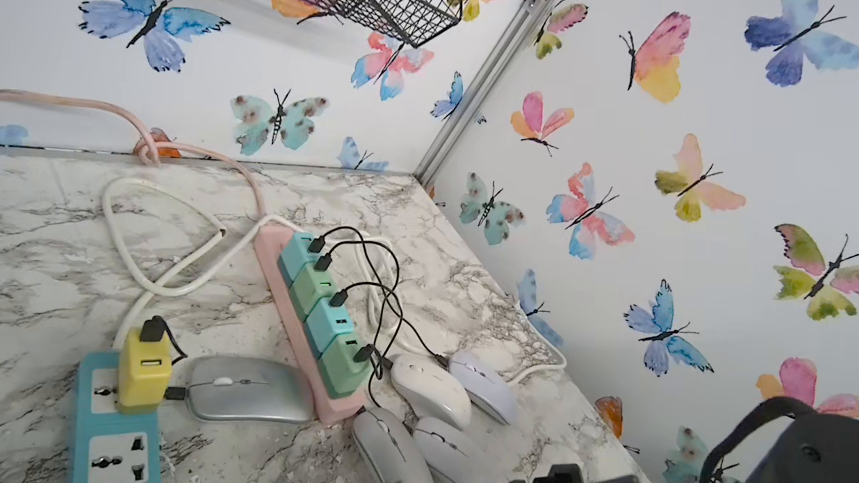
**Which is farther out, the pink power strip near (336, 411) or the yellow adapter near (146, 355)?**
The pink power strip.

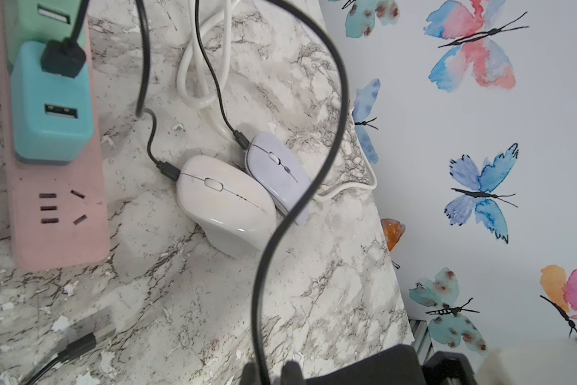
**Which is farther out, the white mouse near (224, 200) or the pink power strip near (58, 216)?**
The white mouse.

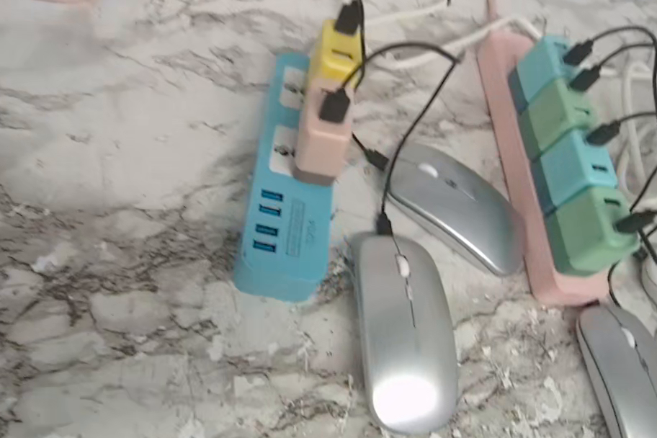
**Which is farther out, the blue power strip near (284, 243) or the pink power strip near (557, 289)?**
The pink power strip.

